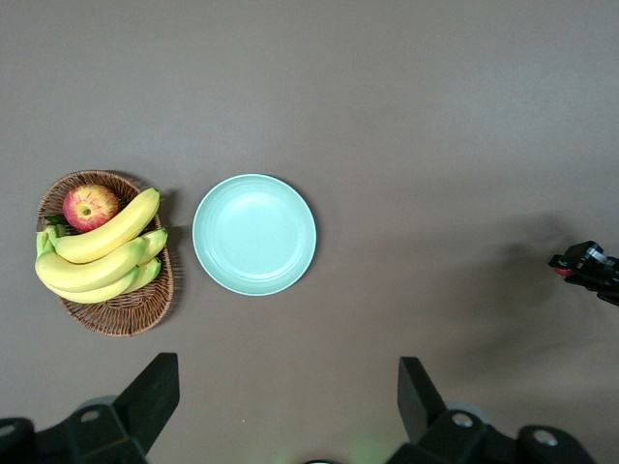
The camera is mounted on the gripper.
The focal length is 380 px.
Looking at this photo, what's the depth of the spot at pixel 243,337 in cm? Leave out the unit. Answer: 66.2
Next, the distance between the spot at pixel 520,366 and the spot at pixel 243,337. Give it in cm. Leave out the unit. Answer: 49.3
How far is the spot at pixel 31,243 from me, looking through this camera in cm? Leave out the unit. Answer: 63.8
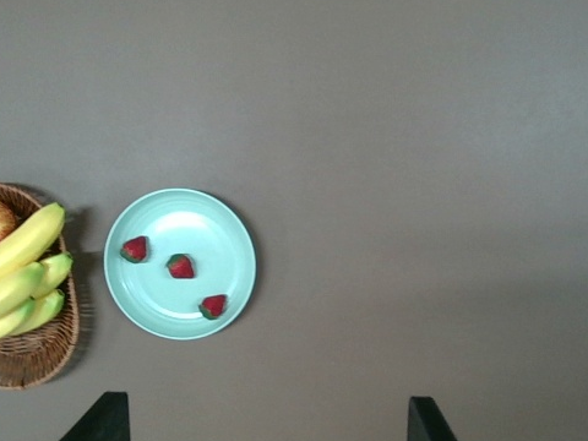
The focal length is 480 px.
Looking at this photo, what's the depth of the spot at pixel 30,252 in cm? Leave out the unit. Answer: 56.9
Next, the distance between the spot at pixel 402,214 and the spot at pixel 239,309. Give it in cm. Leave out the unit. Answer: 24.5
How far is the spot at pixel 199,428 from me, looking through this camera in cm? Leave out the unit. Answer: 65.3
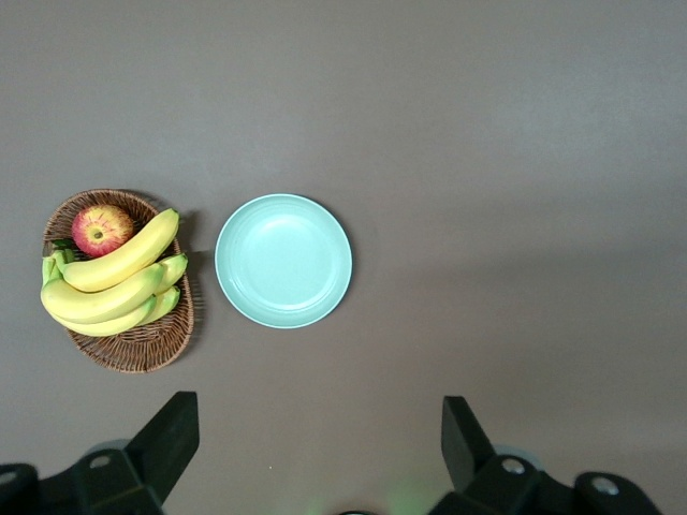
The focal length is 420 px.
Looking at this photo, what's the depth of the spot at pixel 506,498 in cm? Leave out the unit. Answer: 9.1
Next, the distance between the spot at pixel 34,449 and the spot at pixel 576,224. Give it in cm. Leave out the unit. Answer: 95.3
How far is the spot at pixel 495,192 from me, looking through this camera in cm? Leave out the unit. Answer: 59.5
